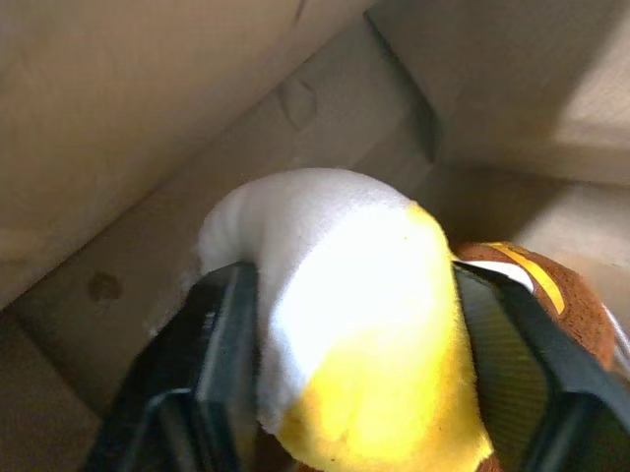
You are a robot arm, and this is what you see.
The distance from the white-and-yellow egg toy at (345, 314) to the point at (471, 353) is 3 cm.
The distance from the point at (467, 386) to the point at (135, 366) is 6 cm.
The distance from the point at (325, 325) to the point at (456, 385) is 3 cm.
The distance from the point at (420, 215) to the point at (412, 435) is 4 cm.
The depth of the white-and-yellow egg toy at (345, 314) is 7 cm.
The distance from the camera to the point at (420, 215) is 8 cm.
Looking through the camera, the point at (467, 386) is about 8 cm away.
